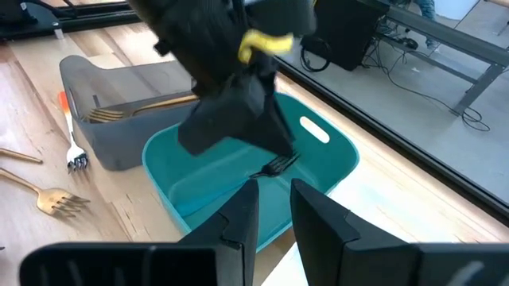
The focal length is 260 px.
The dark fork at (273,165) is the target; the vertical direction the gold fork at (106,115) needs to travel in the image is down.
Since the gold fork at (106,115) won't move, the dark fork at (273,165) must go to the left in the image to meet it.
